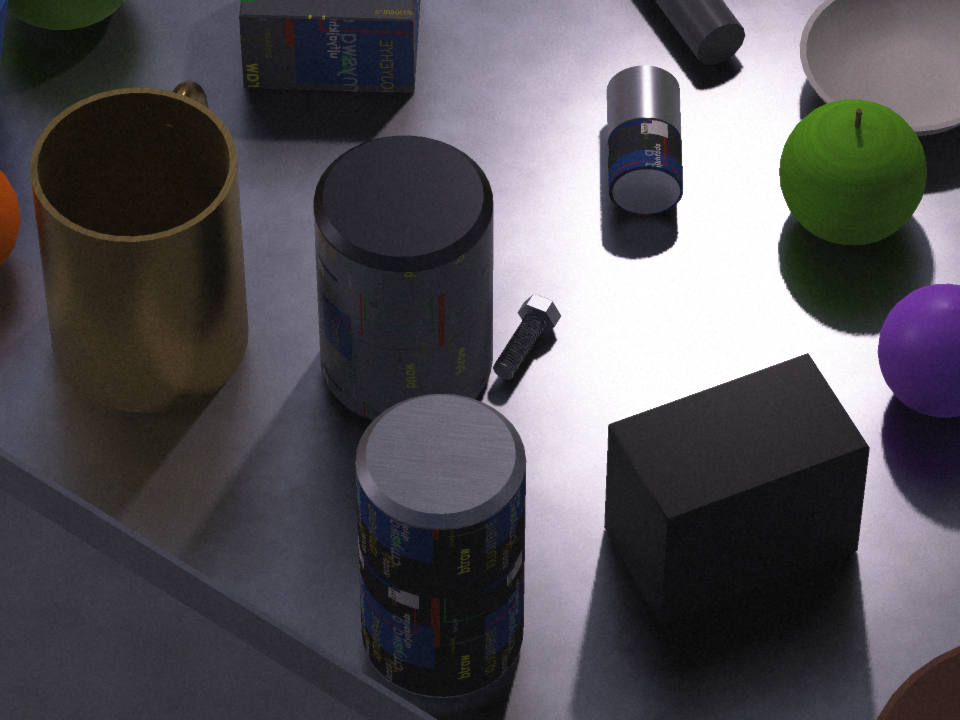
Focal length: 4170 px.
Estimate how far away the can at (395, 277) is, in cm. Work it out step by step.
Real size ≈ 7.2 cm
Edges: (317, 281), (492, 273)
Apparent size = √((492 − 317)² + (281 − 273)²) = 175 px
Depth = focal length × real size ÷ apparent size = 4170 × 7.2 ÷ 175 = 171.6 cm
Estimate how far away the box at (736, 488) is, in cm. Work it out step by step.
Real size ≈ 8.7 cm
Edges: (701, 391), (771, 581)
Apparent size = √((771 − 701)² + (581 − 391)²) = 202 px
Depth = focal length × real size ÷ apparent size = 4170 × 8.7 ÷ 202 = 179.6 cm
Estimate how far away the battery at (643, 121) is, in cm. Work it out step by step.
Real size ≈ 6.8 cm
Edges: (641, 66), (647, 215)
Apparent size = √((647 − 641)² + (215 − 66)²) = 149 px
Depth = focal length × real size ÷ apparent size = 4170 × 6.8 ÷ 149 = 190.3 cm
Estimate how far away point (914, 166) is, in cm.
180.5
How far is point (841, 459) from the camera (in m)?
1.674
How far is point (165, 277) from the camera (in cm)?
171.2
